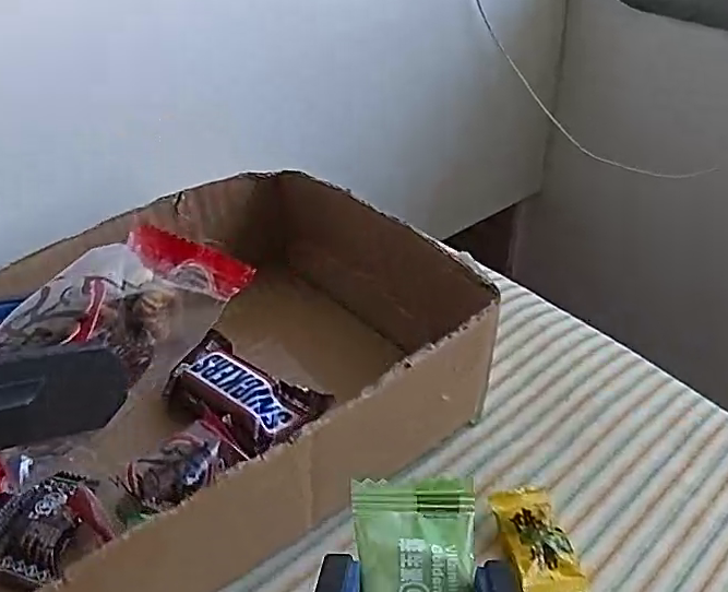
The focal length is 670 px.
Looking through the camera, the cardboard box at (405, 418) is about 24.2 cm away.
Looking through the camera, the small yellow candy at (539, 542) is about 22.7 cm away.
Looking through the camera, the spot at pixel (460, 465) is about 27.0 cm away.
Looking through the camera, the spot at pixel (266, 571) is about 22.9 cm away.
Looking through the camera, the spot at pixel (23, 4) is about 30.3 cm away.
Looking through the camera, the spot at pixel (576, 225) is about 73.1 cm away.
